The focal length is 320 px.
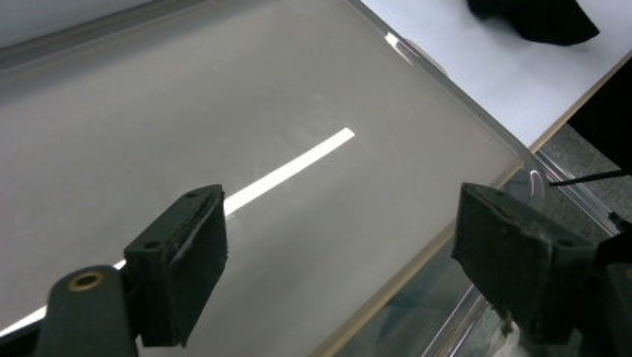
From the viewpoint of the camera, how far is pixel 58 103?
151mm

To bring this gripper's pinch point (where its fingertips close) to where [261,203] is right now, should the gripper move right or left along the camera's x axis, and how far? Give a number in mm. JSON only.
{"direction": "left", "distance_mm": 35}

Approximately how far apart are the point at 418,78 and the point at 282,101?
0.096 meters

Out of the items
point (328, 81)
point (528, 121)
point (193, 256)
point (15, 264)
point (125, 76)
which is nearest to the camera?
point (193, 256)

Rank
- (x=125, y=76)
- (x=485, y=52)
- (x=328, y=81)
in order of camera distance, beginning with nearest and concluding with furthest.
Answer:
(x=125, y=76)
(x=328, y=81)
(x=485, y=52)

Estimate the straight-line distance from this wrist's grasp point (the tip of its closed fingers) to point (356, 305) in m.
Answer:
0.056

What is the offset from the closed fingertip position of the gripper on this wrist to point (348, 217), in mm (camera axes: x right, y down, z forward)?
(5, 13, 44)

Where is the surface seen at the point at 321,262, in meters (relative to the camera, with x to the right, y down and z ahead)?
(0.003, 0.038, 0.144)

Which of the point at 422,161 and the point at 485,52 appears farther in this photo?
the point at 485,52

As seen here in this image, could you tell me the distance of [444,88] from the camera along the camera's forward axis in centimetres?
21.3

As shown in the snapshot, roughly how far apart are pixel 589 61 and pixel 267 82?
0.272 m

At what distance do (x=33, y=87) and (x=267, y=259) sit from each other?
138 millimetres

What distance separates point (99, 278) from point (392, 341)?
116mm

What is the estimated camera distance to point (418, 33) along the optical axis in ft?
0.771

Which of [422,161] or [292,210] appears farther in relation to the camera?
[422,161]

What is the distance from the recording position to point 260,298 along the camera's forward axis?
13.2 centimetres

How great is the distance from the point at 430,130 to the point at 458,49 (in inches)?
3.39

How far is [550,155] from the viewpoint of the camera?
1.140 m

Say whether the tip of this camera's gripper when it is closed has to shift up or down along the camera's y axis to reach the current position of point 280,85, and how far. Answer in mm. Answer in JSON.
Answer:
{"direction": "up", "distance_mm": 60}

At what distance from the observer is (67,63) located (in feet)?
0.529

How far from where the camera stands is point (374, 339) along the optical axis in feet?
0.439

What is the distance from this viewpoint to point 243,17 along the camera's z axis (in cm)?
20.3

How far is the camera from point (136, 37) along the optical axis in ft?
0.583

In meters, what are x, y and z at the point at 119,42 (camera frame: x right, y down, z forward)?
(-0.106, -0.074, 0.174)

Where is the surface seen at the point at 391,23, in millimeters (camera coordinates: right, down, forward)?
(56, -113, 233)

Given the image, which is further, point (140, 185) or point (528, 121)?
point (528, 121)

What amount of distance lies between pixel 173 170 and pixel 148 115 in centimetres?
3.4
